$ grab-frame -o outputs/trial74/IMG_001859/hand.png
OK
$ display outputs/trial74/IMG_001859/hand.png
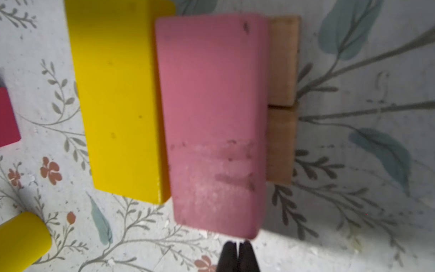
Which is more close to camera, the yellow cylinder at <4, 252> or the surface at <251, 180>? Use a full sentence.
Measured from the camera, the closer of the yellow cylinder at <4, 252> and the surface at <251, 180> is the surface at <251, 180>.
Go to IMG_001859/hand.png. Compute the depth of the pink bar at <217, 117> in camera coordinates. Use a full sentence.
Along the camera's viewing axis, the pink bar at <217, 117> is 2.6in out.
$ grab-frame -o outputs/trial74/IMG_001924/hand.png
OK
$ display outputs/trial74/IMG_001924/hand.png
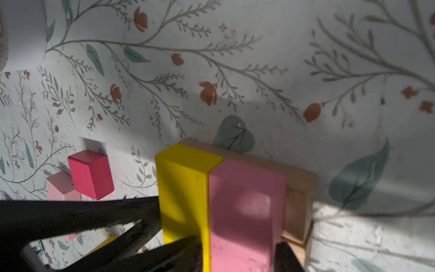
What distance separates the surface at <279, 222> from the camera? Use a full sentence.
The depth of the surface at <279, 222> is 3.7in.
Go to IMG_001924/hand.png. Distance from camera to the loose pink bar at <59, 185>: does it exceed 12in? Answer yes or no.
no
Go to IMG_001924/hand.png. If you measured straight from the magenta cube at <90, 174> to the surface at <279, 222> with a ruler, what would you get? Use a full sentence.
The distance of the magenta cube at <90, 174> from the surface at <279, 222> is about 5.9in.
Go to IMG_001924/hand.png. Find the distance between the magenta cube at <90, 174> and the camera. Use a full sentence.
The magenta cube at <90, 174> appears at a camera distance of 7.4in.
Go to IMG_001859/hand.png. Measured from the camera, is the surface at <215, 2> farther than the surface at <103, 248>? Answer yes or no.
no
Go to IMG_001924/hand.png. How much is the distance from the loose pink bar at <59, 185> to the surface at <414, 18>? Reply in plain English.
Straight-line distance, the loose pink bar at <59, 185> to the surface at <414, 18>: 10.9in.
